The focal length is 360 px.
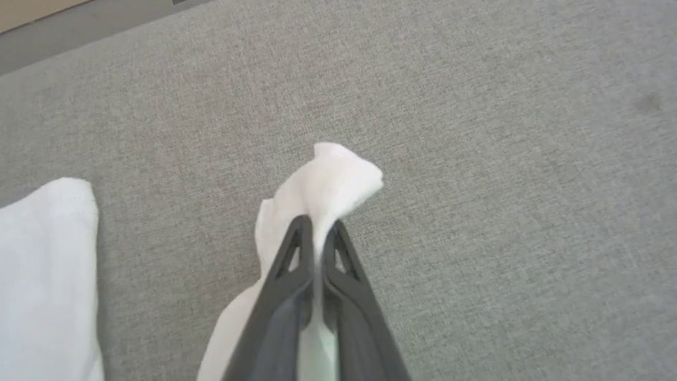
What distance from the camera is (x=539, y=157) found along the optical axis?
0.505 feet

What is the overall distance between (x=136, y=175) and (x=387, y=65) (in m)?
0.12

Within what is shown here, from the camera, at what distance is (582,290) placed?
0.14 meters

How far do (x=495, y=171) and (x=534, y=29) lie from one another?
0.08 m

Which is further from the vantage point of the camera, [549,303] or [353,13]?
[353,13]

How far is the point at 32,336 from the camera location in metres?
0.12

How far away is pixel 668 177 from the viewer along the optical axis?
0.16 m

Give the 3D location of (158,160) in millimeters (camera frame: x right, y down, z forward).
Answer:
(-79, -13, 149)

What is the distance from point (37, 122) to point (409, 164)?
7.05 inches

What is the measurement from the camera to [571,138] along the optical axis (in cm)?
15.8

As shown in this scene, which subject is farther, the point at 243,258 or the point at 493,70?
the point at 493,70

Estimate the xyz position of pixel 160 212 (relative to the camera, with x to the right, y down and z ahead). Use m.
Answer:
(-0.074, 0.009, 0.141)

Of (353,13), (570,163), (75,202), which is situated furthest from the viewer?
(353,13)

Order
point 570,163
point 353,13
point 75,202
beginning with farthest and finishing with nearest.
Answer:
point 353,13 → point 570,163 → point 75,202

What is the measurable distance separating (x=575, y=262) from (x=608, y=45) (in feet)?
0.36

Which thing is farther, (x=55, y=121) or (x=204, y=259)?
(x=55, y=121)

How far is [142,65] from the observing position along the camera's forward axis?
17.1 centimetres

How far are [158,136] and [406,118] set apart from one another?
0.11m

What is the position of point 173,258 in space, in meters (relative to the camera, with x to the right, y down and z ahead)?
(-0.065, 0.027, 0.135)

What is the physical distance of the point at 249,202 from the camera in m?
0.14

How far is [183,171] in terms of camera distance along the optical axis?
0.484 ft

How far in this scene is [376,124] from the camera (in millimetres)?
156

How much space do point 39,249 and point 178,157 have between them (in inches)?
2.59
